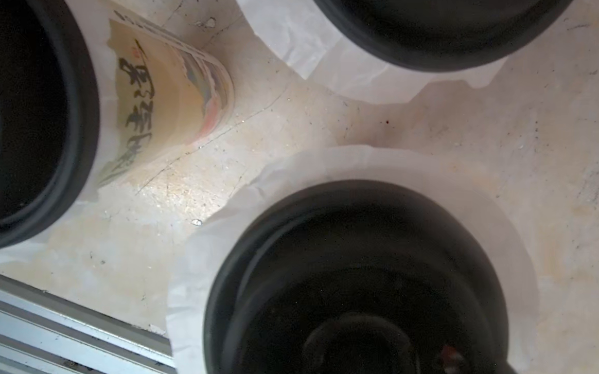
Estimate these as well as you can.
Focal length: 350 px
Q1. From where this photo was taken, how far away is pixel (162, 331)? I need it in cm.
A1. around 32.7 centimetres

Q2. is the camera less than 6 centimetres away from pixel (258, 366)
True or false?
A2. false

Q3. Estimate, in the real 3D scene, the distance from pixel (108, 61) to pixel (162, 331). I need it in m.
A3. around 0.269 metres

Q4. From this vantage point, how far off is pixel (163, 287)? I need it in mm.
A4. around 318 millimetres

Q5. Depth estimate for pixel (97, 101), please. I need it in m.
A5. around 0.111 metres

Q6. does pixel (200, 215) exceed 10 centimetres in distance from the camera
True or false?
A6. true

